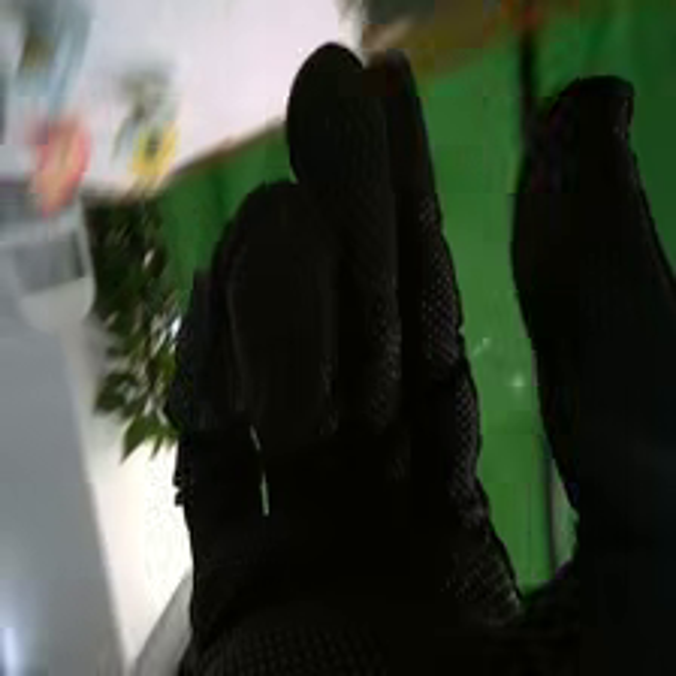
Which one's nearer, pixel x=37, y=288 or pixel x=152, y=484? pixel x=37, y=288
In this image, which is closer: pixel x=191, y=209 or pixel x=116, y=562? pixel x=191, y=209
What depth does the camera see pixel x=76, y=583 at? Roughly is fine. 2.5 meters
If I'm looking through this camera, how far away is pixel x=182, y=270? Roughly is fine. 1.3 meters
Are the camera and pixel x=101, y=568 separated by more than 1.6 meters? yes
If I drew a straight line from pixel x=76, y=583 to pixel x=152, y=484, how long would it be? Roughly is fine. 0.6 meters
